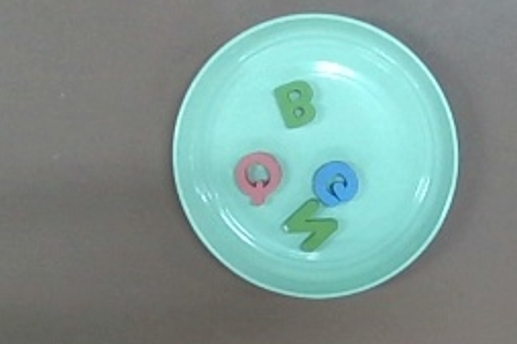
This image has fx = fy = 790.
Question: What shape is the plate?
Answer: Round

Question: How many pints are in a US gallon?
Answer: 8 pints

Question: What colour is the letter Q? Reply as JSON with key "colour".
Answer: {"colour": "pink"}

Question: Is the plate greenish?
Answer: Yes, the plate is a light mint green.

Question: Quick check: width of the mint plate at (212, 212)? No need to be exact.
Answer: around 20 cm

